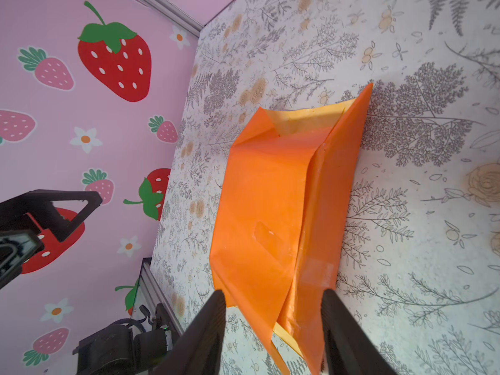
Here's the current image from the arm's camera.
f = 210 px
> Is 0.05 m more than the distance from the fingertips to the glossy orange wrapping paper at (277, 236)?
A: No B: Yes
A
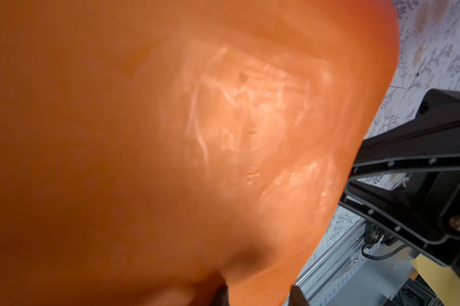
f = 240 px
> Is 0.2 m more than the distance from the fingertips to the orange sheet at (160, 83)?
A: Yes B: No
A
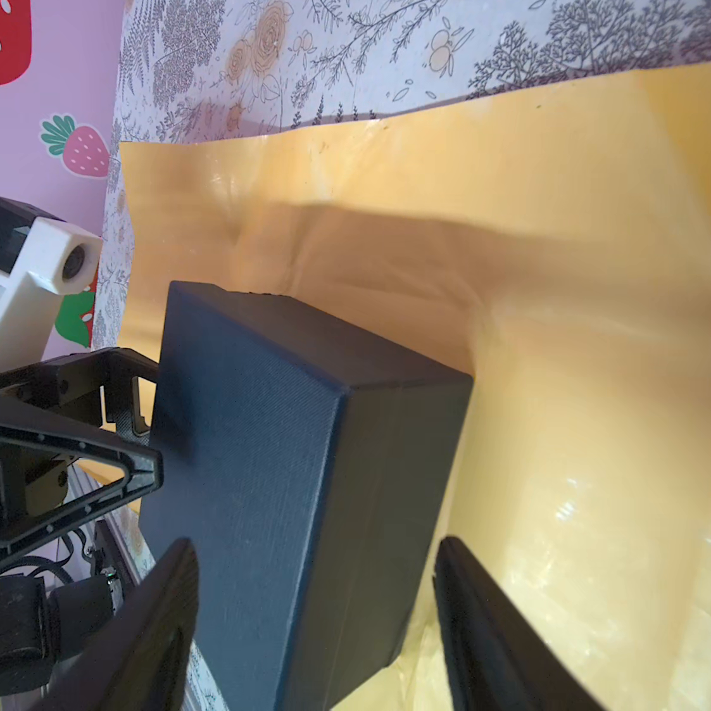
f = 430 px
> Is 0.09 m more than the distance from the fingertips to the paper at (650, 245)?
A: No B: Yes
A
